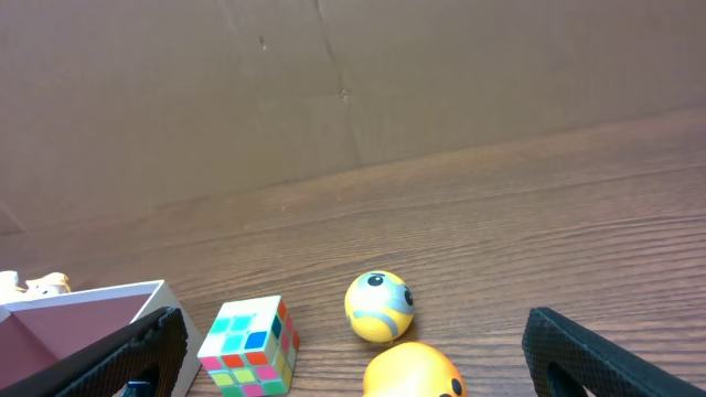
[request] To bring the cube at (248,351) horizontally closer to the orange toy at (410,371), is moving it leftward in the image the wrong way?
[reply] yes
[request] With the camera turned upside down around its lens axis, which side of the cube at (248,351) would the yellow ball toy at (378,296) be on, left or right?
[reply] left
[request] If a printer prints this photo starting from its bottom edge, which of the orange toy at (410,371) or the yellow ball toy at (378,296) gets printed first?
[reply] the orange toy
